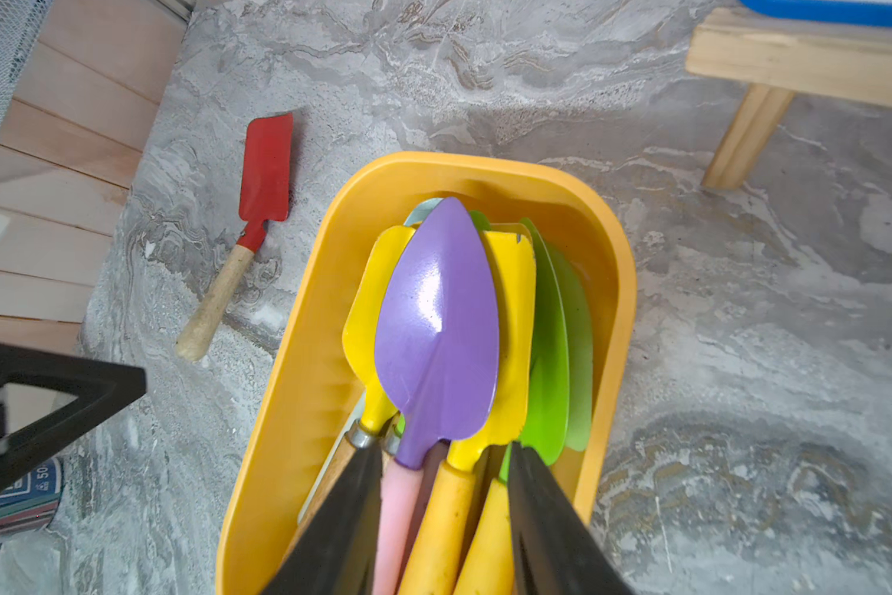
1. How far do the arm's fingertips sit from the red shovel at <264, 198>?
31.5 centimeters
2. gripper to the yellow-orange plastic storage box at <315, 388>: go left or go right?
left
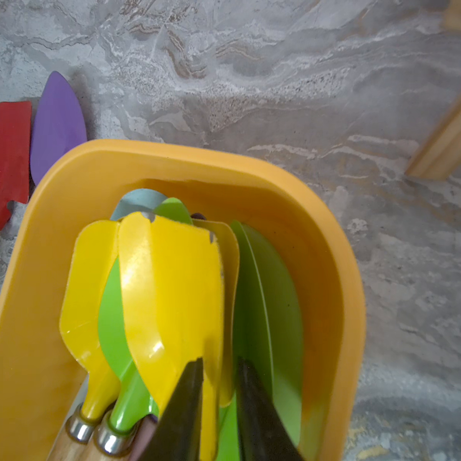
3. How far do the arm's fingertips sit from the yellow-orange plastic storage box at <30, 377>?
13.2 centimeters
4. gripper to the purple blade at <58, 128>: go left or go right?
left
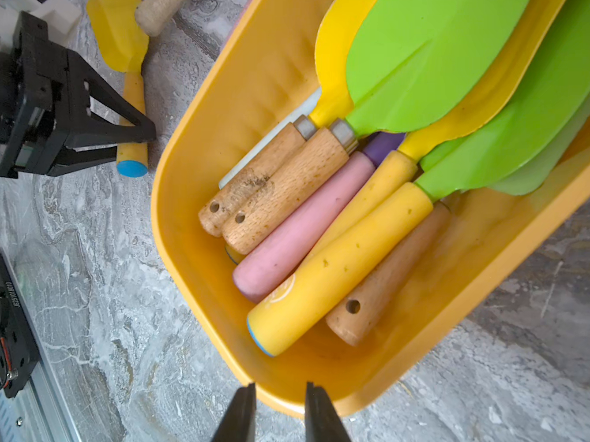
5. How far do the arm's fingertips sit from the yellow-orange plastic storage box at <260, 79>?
16.6 centimeters
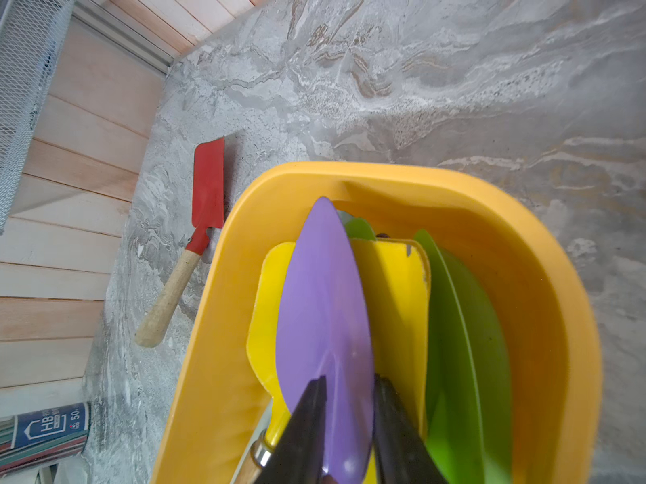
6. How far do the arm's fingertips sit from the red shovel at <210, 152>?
28.6 centimeters
